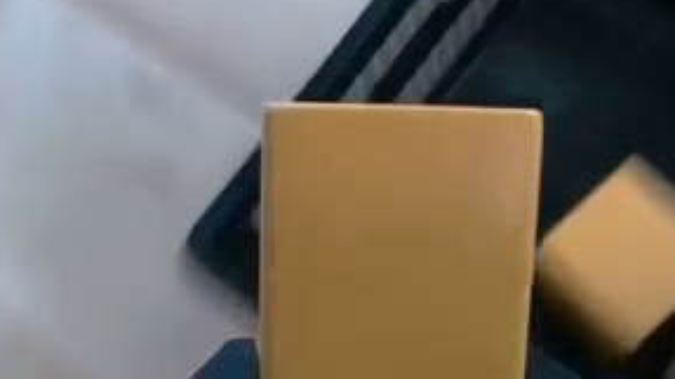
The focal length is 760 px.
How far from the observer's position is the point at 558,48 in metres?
0.232

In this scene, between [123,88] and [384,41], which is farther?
[123,88]

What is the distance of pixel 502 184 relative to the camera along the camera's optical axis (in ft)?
0.267

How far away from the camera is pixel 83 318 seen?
8.35 inches

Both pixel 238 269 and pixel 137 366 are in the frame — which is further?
pixel 137 366

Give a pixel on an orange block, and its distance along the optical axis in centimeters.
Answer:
[398,356], 8.2 centimeters

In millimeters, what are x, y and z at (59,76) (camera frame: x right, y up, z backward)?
(-90, 36, -244)

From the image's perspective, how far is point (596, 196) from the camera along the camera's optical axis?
0.182m

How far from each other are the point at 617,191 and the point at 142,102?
0.141 metres

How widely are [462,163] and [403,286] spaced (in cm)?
1.4

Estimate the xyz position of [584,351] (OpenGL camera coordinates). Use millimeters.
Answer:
(62, -41, -193)

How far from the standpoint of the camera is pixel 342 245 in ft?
0.266

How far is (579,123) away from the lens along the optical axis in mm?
222

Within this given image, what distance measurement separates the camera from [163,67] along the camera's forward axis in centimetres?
24.2

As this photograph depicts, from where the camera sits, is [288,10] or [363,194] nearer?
[363,194]

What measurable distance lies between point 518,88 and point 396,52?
4.7 centimetres

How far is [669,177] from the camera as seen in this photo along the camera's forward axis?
213mm

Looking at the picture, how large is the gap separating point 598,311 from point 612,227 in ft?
0.065
